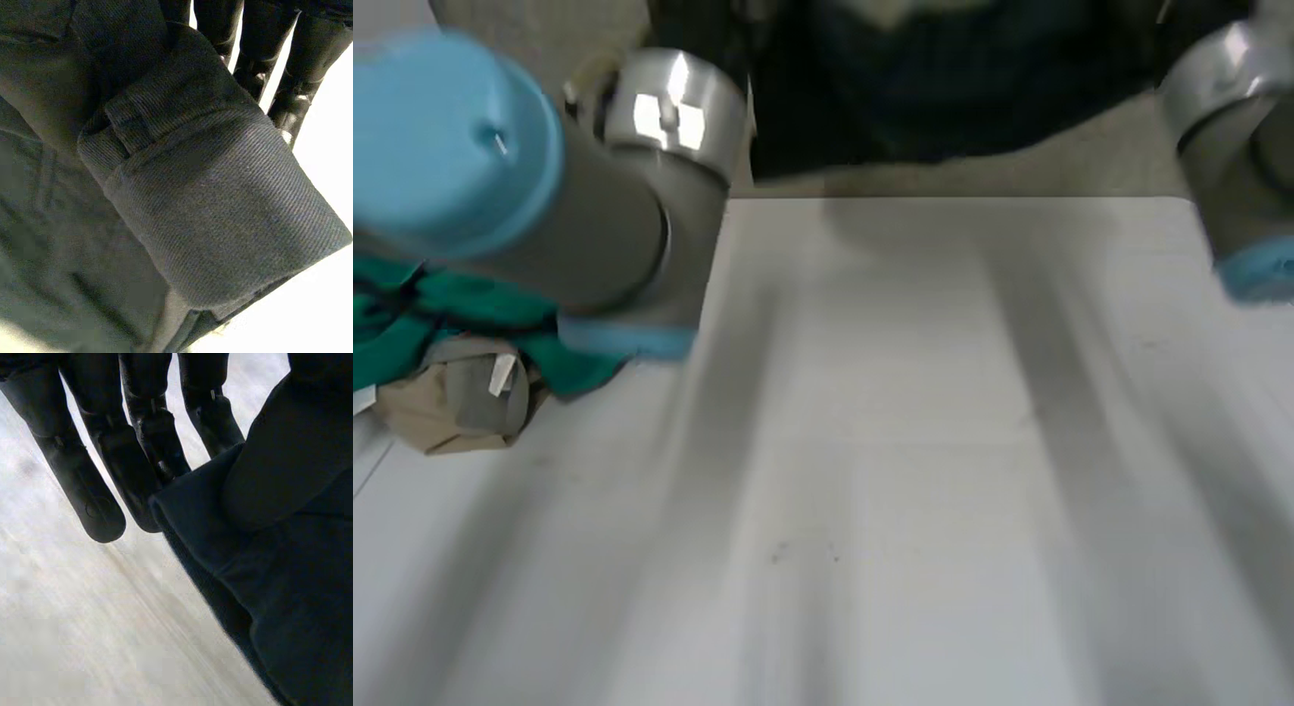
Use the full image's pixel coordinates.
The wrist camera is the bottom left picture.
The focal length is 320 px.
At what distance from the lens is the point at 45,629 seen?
0.581m

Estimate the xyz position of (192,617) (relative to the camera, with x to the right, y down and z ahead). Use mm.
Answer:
(30, 162, 585)

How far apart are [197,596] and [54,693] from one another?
289mm

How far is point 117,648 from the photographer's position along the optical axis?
1.834 feet

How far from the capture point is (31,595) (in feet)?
2.023

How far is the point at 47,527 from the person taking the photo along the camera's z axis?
69.8cm

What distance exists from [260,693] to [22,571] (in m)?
0.499

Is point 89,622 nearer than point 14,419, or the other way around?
point 89,622

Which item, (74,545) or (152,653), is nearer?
(152,653)

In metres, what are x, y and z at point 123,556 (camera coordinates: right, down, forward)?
(-0.107, 0.056, 0.654)

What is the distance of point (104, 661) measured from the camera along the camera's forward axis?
0.548 metres

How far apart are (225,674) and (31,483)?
1.962 feet

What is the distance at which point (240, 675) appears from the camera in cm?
52.9

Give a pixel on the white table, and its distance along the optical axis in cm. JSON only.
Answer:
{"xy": [26, 610], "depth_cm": 60.1}

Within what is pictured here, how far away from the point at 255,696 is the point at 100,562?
37.5 cm

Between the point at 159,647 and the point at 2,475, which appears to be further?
the point at 2,475

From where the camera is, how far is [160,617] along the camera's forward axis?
58.6 centimetres

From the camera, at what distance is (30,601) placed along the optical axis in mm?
610
